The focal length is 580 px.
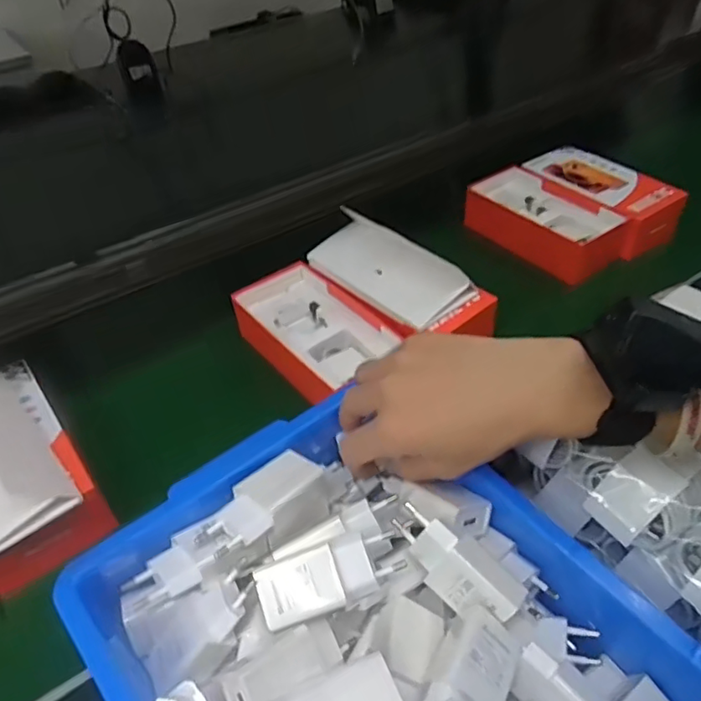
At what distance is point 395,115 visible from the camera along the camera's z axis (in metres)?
1.562

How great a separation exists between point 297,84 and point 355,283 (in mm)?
590

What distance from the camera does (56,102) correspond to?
1081 millimetres

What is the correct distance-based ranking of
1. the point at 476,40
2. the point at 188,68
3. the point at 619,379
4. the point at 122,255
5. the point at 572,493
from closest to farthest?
1. the point at 619,379
2. the point at 572,493
3. the point at 122,255
4. the point at 188,68
5. the point at 476,40

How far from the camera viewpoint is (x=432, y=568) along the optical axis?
1.094ft

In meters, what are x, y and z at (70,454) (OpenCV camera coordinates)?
(-0.215, 0.080, 0.452)

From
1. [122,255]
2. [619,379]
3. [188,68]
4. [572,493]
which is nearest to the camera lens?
[619,379]

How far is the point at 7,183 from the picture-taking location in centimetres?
107.3

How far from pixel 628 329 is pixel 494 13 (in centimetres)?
137.4

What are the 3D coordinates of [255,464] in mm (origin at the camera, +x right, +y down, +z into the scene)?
(-62, 75, 380)

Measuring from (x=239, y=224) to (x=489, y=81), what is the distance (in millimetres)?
986

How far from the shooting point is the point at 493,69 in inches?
55.63

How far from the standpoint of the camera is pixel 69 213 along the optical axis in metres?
1.099

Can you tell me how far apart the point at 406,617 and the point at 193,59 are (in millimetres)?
1049

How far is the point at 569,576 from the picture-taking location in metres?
0.335

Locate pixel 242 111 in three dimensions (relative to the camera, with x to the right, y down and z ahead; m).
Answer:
(-0.195, -0.433, 1.078)

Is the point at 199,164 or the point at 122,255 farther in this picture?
the point at 199,164

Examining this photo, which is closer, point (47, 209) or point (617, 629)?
point (617, 629)

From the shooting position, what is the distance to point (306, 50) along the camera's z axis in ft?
3.279

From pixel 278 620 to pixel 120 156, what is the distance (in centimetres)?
101.7

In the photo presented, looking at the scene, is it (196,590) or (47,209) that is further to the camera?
(47,209)

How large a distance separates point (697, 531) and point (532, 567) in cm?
9.6

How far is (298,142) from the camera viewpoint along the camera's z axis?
104.6 cm
